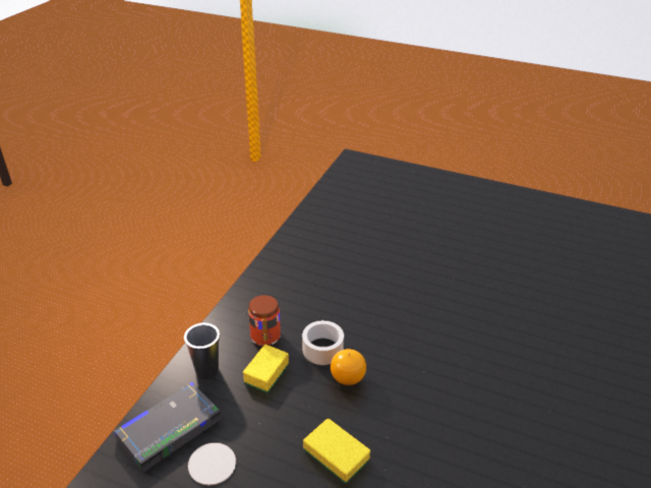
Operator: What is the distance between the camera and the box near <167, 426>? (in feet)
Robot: 4.3 ft
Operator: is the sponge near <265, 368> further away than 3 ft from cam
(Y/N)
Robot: Y
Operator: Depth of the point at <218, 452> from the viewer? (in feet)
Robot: 4.3 ft
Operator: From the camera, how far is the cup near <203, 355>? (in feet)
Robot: 4.6 ft
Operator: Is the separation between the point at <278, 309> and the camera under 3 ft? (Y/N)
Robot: N
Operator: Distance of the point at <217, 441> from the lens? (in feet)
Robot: 4.4 ft
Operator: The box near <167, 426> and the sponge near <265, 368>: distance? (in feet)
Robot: 0.8 ft
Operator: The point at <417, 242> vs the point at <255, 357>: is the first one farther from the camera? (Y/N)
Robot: Y
